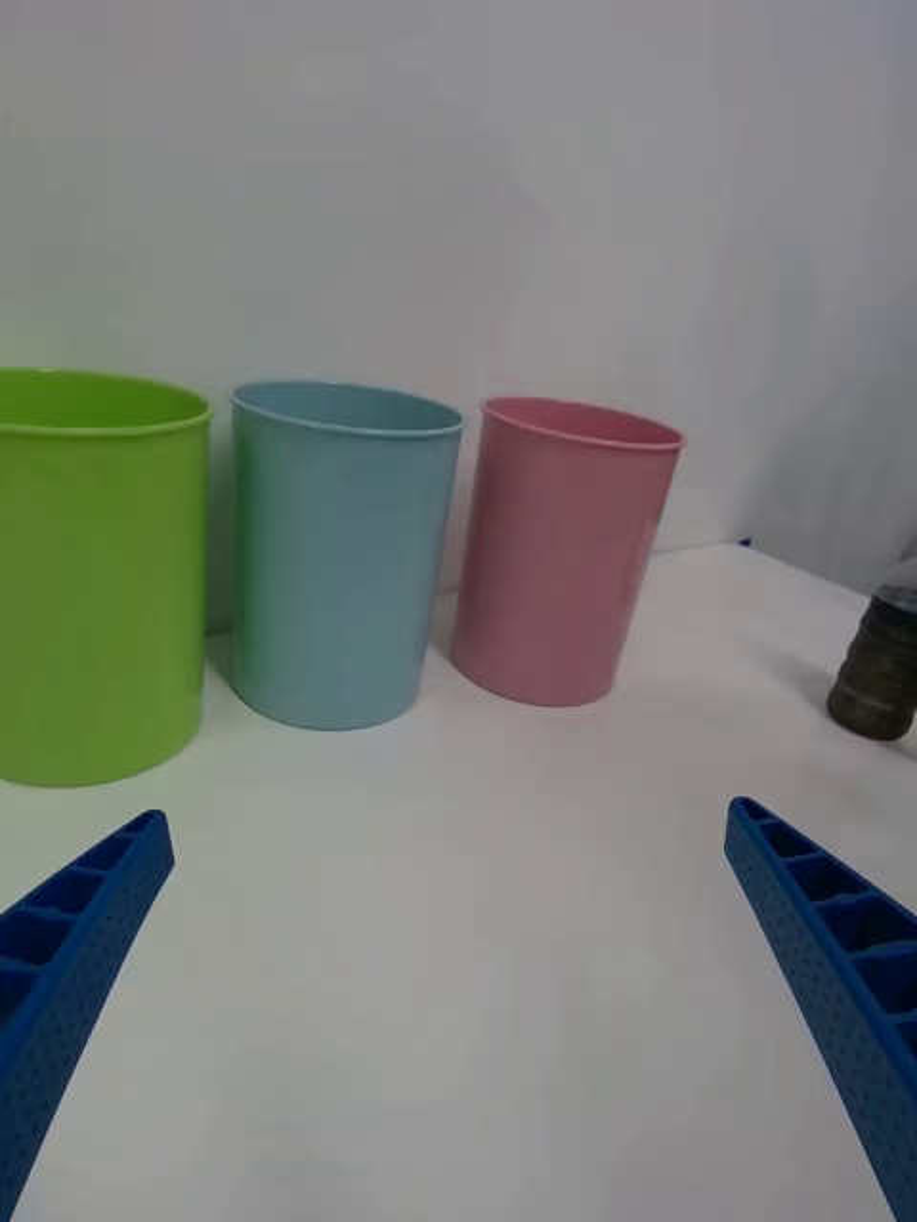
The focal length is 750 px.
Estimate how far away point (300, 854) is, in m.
0.41
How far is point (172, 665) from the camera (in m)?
0.45
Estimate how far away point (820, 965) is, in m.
0.11
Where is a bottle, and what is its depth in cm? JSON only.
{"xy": [877, 684], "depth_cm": 59.7}
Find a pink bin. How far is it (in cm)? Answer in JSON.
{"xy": [562, 531], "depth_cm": 53.2}
